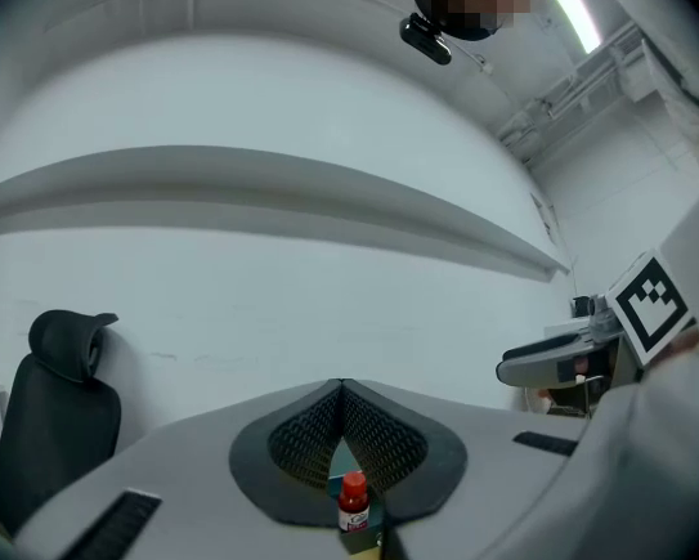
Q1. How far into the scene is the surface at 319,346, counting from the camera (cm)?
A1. approx. 49.7 cm

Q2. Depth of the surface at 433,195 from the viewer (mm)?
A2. approx. 614 mm

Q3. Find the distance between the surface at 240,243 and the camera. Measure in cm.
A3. approx. 48.7 cm

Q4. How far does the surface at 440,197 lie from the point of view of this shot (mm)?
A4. approx. 628 mm

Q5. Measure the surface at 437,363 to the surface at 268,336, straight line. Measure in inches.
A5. approx. 22.3 in

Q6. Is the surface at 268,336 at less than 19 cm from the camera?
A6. no

